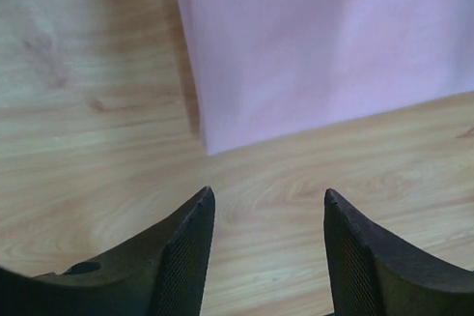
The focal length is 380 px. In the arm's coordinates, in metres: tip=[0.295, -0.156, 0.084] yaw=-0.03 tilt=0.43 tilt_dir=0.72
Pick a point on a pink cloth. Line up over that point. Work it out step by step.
Pink cloth: at (323, 19)
Spot straight below the gripper: (235, 133)
Gap right in the picture ≈ 0.043 m
Gap up in the picture ≈ 0.054 m
Picture right, in the arm's axes = (cos(yaw), sin(yaw)) = (cos(-0.03), sin(-0.03)) = (1.000, -0.030)
Picture up, in the arm's axes = (-sin(yaw), cos(yaw)) = (0.030, 1.000)
Move = gap right × picture right + gap up × picture up = 0.043 × (1.000, -0.030) + 0.054 × (0.030, 1.000) = (0.045, 0.053) m
Goal = tip + move = (0.295, -0.156) + (0.045, 0.053) = (0.340, -0.103) m
Distance to move = √(0.045² + 0.053²) = 0.070 m
Lined up before the move (within 0.02 m)? 0.070 ≥ 0.02, so no
